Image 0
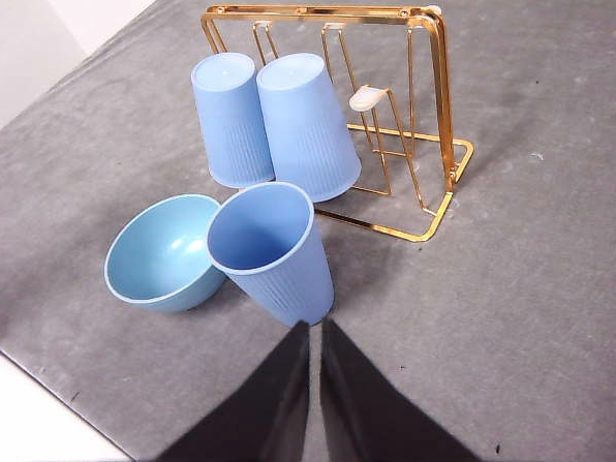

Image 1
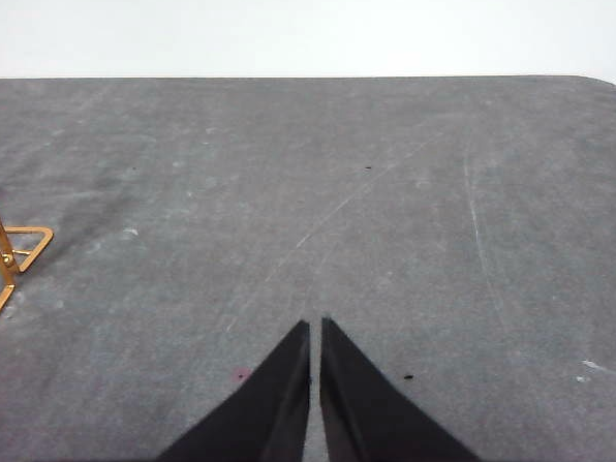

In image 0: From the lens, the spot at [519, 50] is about 52 centimeters away.
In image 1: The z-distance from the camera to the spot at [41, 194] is 41 centimeters.
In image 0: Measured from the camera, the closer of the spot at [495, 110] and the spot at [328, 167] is the spot at [328, 167].
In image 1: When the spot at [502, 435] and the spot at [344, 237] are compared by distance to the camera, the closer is the spot at [502, 435].
